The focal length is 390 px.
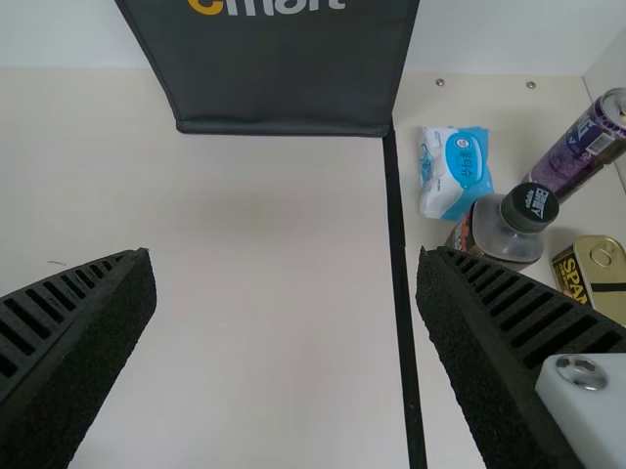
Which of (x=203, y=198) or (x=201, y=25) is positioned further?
(x=203, y=198)

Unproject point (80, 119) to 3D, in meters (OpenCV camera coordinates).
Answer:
(-0.339, -0.167, 0.554)

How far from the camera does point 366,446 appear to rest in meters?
0.38

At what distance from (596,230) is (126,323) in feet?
1.89

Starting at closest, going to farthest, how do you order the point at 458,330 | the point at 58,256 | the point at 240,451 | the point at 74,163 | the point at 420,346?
the point at 458,330 → the point at 240,451 → the point at 420,346 → the point at 58,256 → the point at 74,163

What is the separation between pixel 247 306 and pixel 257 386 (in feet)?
0.29

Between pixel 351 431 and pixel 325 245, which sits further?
pixel 325 245

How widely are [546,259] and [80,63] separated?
727 mm

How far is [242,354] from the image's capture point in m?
0.42

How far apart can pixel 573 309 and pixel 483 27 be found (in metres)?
0.59

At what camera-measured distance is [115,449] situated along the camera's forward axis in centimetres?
37.7

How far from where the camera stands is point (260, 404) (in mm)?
397

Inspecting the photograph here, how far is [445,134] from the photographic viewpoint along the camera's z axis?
1.598 ft

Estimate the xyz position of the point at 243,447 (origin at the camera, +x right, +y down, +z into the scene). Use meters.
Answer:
(-0.070, 0.212, 0.380)

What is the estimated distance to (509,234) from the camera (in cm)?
33.1

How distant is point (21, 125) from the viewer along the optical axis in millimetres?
548

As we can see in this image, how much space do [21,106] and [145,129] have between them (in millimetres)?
196

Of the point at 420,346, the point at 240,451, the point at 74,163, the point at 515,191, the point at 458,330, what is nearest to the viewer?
the point at 458,330

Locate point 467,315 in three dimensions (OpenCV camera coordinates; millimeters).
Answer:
(33, 18, 83)

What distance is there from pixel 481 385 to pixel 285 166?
470 mm

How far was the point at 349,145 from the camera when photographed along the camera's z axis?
0.54 meters

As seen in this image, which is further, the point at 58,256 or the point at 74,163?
the point at 74,163

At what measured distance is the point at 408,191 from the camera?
51.0cm
